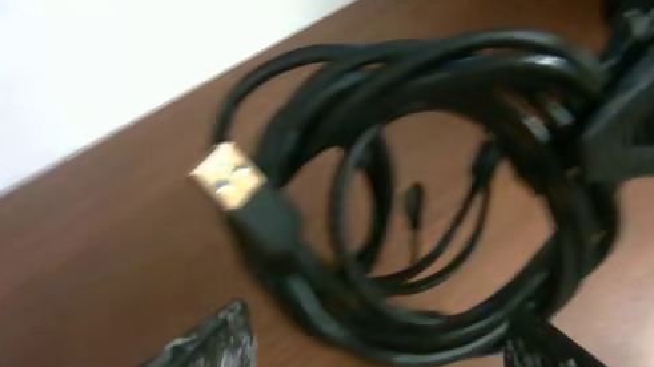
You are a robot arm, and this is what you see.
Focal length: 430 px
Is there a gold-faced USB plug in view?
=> yep
